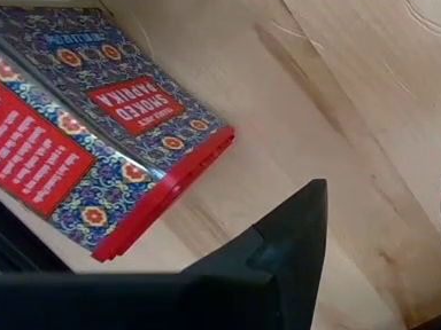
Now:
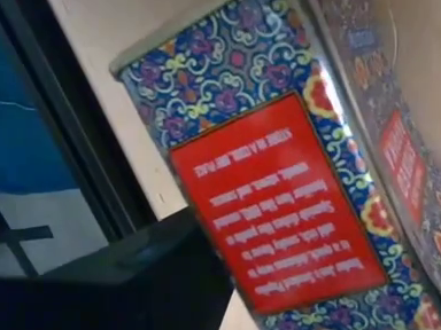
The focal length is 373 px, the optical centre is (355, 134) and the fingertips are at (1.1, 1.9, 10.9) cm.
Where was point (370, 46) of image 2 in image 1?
[95, 42]
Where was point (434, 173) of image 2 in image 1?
[198, 111]
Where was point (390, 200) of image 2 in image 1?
[81, 114]
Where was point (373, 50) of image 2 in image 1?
[104, 44]
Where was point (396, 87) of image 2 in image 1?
[149, 65]
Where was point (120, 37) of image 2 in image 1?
out of view
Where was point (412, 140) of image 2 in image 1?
[169, 94]
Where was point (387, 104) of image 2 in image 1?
[125, 74]
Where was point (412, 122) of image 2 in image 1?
[173, 84]
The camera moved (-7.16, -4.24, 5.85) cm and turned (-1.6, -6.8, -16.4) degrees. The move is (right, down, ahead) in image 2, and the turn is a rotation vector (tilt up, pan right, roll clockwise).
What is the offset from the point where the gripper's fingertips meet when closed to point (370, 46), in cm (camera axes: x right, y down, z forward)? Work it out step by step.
Same point in image 1: (95, 42)
Lens distortion: small
Without the rotation = (95, 42) rotated by (1.6, 6.8, 16.4) degrees = (188, -22)
Parallax in x = 188 - 370 = -182 px
Pixels from centre = 188 - 355 = -167 px
Depth = (focal length * move right - pixels from centre * move ahead) / parallax = (373 * (-7.16) - (-167) * 5.85) / (-182) = (-2670.68 - (-976.95)) / (-182) = -1693.73 / (-182) = 9.3 cm
Right of the camera = (x - centre x) * depth / focal length = (370 - 355) * 9.3 / 373 = 0.4 cm
Down from the camera = (y - centre y) * depth / focal length = (46 - 134) * 9.3 / 373 = -2.2 cm
Offset = (right, down, depth) - fingertips = (0.4, -2.2, 9.3) - (1.1, 1.9, 10.9) = (-0.7, -4.1, -1.6) cm
Is that point where the fingertips would close? no
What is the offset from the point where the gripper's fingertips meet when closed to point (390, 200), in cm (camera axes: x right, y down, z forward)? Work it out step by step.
Same point in image 1: (81, 114)
Lens distortion: small
Without the rotation = (81, 114) rotated by (1.6, 6.8, 16.4) degrees = (159, 40)
Parallax in x = 159 - 390 = -231 px
Pixels from centre = 159 - 355 = -196 px
Depth = (focal length * move right - pixels from centre * move ahead) / parallax = (373 * (-7.16) - (-196) * 5.85) / (-231) = (-2670.68 - (-1146.6)) / (-231) = -1524.08 / (-231) = 6.6 cm
Right of the camera = (x - centre x) * depth / focal length = (390 - 355) * 6.6 / 373 = 0.6 cm
Down from the camera = (y - centre y) * depth / focal length = (200 - 134) * 6.6 / 373 = 1.2 cm
Offset = (right, down, depth) - fingertips = (0.6, 1.2, 6.6) - (1.1, 1.9, 10.9) = (-0.5, -0.7, -4.3) cm
Is that point where the fingertips would close? no
